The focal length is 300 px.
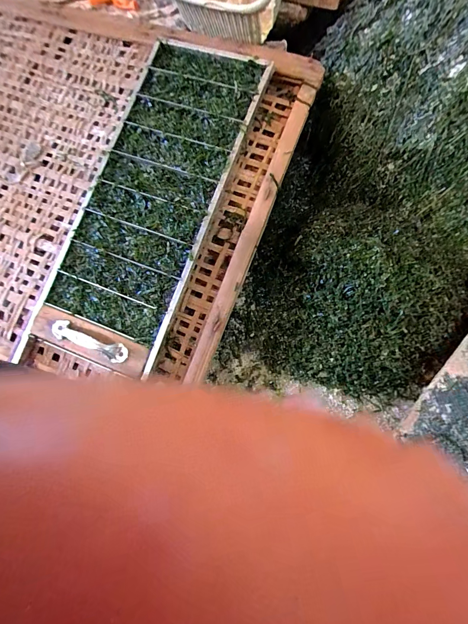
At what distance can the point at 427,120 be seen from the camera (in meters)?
0.61

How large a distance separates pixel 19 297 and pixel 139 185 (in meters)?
0.32

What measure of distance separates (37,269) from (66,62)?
47.4 cm

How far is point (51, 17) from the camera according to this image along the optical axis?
69.0 cm

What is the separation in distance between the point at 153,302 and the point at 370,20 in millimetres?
726

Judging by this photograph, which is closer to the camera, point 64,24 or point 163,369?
point 163,369

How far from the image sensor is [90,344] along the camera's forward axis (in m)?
0.51

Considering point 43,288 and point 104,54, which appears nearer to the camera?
point 43,288

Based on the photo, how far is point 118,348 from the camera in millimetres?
516

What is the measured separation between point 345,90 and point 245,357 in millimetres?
604

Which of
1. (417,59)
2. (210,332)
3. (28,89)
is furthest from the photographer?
(28,89)

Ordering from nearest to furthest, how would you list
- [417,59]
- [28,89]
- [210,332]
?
[210,332] → [417,59] → [28,89]

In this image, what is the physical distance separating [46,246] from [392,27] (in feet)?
2.66

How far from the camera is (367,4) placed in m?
0.62

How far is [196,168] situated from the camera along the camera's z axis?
564 mm

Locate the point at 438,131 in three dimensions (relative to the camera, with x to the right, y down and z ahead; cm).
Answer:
(40.1, -35.4, 59.7)

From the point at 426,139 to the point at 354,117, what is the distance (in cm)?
15.1

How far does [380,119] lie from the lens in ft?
2.09

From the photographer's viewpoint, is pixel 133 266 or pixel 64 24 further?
pixel 64 24

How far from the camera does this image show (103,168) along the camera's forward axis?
1.962 ft

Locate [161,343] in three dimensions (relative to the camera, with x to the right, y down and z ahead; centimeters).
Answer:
(-12.5, 5.4, 52.2)

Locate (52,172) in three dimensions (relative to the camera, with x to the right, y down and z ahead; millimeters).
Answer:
(-373, -288, 627)

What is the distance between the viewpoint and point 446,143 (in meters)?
0.59
